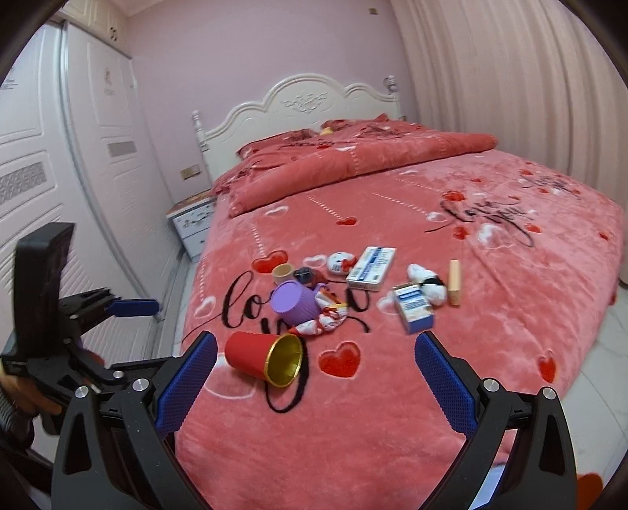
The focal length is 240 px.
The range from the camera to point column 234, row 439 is 8.4 inches.
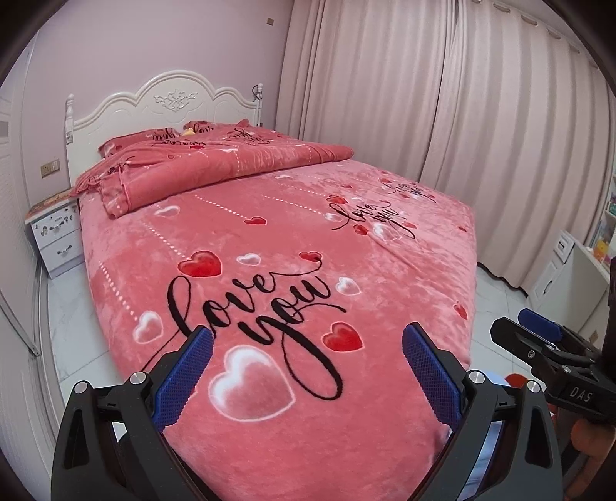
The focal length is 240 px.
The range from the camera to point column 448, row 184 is 60.1 inches.
